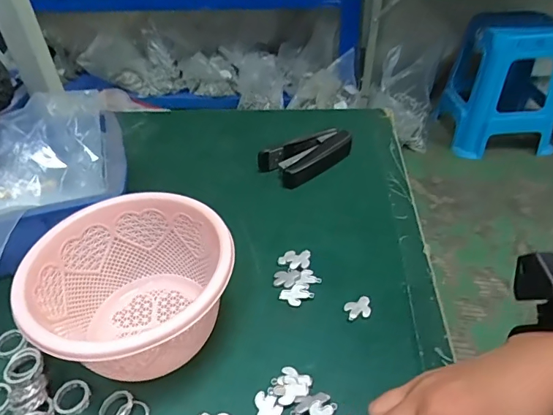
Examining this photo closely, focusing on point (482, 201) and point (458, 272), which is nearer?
point (458, 272)

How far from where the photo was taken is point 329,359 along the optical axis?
1.126ft

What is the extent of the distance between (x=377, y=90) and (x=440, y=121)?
718mm

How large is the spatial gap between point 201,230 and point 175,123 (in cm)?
33.5

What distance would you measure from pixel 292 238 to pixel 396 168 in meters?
0.175

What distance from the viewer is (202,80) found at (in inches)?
83.98

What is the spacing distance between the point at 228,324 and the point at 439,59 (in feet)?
7.825

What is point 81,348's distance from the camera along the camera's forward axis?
0.262 m

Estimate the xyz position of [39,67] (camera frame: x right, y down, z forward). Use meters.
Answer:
(-0.275, -0.162, 0.507)

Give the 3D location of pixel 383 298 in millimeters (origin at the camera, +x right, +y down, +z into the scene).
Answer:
(93, 79, 382)

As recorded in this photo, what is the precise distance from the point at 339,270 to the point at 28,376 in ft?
0.877

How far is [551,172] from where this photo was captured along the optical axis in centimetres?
181.8

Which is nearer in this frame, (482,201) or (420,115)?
(482,201)

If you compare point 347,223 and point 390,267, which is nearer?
point 390,267

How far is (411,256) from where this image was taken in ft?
1.389

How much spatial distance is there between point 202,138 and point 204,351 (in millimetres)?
329

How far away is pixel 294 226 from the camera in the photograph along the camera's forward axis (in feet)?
1.506

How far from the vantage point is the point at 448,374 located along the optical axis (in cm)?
27.0

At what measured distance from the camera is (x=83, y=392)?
0.327 m

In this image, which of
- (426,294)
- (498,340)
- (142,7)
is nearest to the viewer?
(426,294)

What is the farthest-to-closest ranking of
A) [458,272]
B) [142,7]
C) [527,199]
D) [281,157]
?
[142,7] → [527,199] → [458,272] → [281,157]

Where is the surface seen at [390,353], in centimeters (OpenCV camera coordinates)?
(8.9, 11.4, 34.1)

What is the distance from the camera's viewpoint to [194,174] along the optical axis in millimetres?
539
